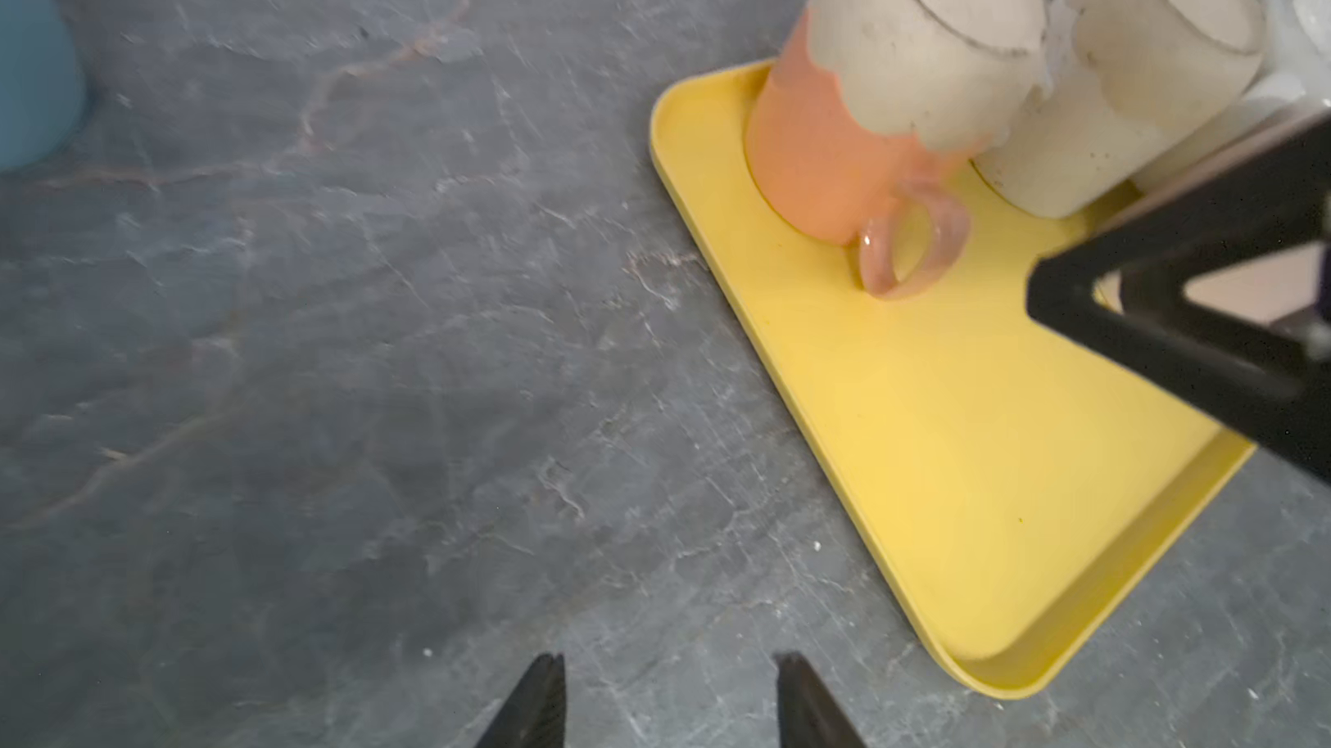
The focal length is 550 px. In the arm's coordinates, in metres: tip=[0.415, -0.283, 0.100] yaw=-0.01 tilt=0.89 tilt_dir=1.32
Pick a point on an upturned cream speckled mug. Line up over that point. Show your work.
Upturned cream speckled mug: at (1125, 78)
Where the gripper would land: (585, 647)
Error right in the image ≈ 0.210 m
Error up in the image ≈ 0.206 m
Image right, in the arm's axes = (cos(yaw), sin(yaw)) = (cos(-0.01), sin(-0.01)) = (1.000, -0.010)
Image up, in the arm's axes = (-sin(yaw), cos(yaw)) = (0.010, 1.000)
Move = error right × image right + error up × image up = 0.210 × (1.000, -0.010) + 0.206 × (0.010, 1.000) = (0.212, 0.204) m
New position = tip + move = (0.415, -0.283) + (0.212, 0.204) = (0.627, -0.079) m
Length of the move = √(0.212² + 0.204²) = 0.294 m
Lined up before moving (within 0.02 m)? 0.294 ≥ 0.02, so no
